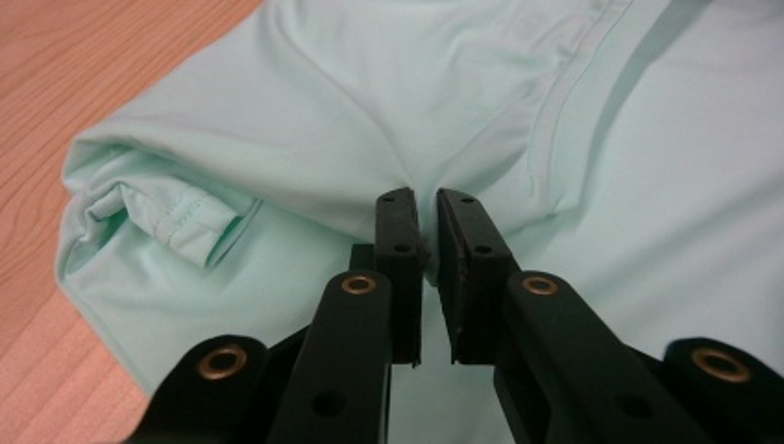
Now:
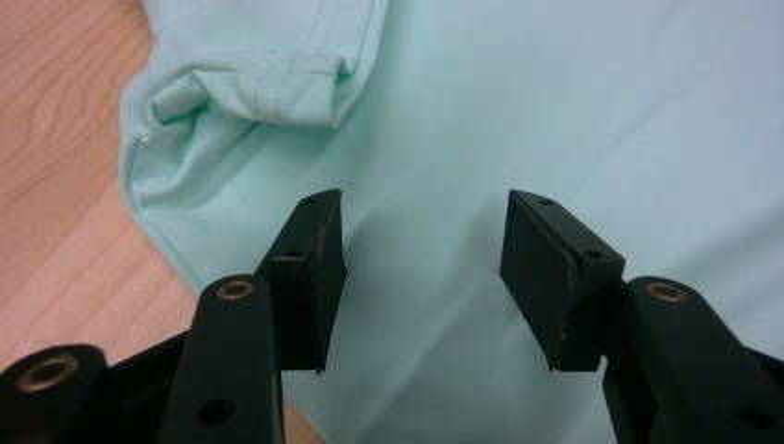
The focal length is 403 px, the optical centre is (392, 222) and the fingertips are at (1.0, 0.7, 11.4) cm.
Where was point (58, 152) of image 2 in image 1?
[14, 259]
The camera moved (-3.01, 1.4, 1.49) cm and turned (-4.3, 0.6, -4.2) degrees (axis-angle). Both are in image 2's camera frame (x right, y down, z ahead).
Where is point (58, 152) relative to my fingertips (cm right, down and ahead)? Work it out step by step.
Same point in image 1: (14, 259)
Lens distortion: small
Corrected for the turn = (14, 259) rotated by (4.3, -0.6, 4.2) degrees = (6, 201)
Shift in x = 6 − 58 = -52 px
Pixels from centre = 6 − 392 = -386 px
Depth = (focal length × move right − pixels from centre × move ahead) / shift = (403 × (-3.01) − (-386) × 1.49) / (-52) = (-1213.03 − (-575.14)) / (-52) = -637.89 / (-52) = 12.3 cm
Right of the camera = (x − centre x) × depth / focal length = (58 − 392) × 12.3 / 403 = -10.2 cm
Down from the camera = (y − centre y) × depth / focal length = (152 − 222) × 12.3 / 403 = -2.1 cm
From the fingertips = (right, down, depth) − fingertips = (-10.2, -2.1, 12.3) − (1.0, 0.7, 11.4) = (-11.2, -2.8, 0.9) cm
Would the fingertips close on that exact spot? no
